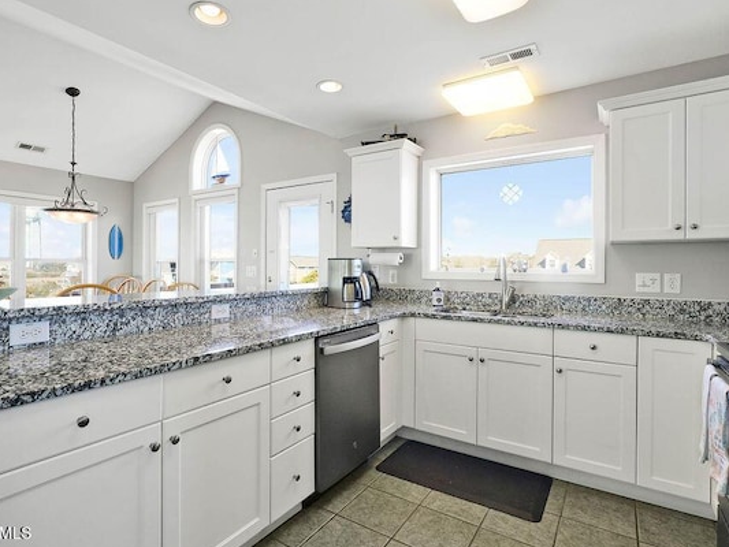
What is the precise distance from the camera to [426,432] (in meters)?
2.89

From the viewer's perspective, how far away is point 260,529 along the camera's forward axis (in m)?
1.73

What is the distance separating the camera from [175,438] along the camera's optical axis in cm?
138

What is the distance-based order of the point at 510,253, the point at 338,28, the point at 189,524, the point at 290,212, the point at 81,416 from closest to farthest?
1. the point at 81,416
2. the point at 189,524
3. the point at 338,28
4. the point at 510,253
5. the point at 290,212

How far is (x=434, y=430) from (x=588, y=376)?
101cm

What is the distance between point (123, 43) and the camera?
2.09 m

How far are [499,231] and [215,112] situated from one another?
367 centimetres

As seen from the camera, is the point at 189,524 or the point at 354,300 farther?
the point at 354,300

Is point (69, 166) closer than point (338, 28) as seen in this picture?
No

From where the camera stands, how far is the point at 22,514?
1033mm

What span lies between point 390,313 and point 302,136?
2291mm

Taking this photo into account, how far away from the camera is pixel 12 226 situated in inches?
188

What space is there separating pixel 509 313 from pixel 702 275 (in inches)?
42.5

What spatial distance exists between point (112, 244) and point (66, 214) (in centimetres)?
222

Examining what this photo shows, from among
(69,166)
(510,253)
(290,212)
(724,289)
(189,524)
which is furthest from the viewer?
(69,166)

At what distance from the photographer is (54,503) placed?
1090 millimetres

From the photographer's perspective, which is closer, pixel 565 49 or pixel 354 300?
pixel 565 49

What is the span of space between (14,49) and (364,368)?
4075 mm

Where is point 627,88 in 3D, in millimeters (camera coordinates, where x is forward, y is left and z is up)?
(2676, -1649, 1172)

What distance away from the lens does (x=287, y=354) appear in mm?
1875

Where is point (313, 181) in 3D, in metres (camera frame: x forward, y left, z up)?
(4.04, 0.51, 0.92)

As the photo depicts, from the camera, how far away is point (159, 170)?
5.47 m

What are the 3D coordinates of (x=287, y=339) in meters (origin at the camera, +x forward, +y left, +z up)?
(1.86, 0.35, -0.30)
